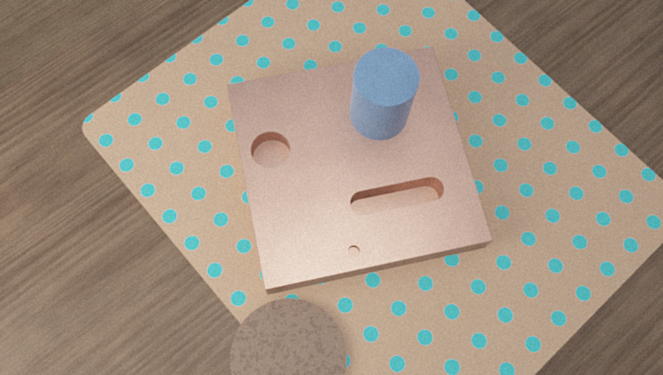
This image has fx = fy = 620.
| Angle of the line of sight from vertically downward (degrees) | 19° |
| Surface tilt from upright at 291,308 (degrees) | 90° |
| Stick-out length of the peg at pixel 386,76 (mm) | 68 mm |
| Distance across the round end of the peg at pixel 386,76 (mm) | 52 mm |
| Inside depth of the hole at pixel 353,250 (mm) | 7 mm |
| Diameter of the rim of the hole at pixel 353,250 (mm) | 10 mm |
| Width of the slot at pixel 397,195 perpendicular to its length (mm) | 22 mm |
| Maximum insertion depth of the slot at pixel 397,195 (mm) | 25 mm |
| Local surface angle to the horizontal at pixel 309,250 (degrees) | 0° |
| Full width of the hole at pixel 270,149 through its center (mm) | 34 mm |
